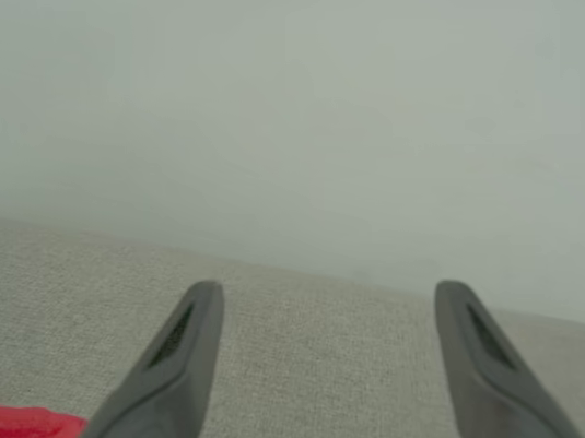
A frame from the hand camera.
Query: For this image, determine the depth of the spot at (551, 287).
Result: It's 55.8 cm away.
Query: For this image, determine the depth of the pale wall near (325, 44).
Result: It's 51.5 cm away.
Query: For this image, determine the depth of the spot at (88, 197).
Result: It's 63.0 cm away.
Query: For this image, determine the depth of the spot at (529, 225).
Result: It's 53.9 cm away.
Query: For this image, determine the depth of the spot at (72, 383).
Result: It's 25.9 cm away.
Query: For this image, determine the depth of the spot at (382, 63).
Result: It's 51.1 cm away.
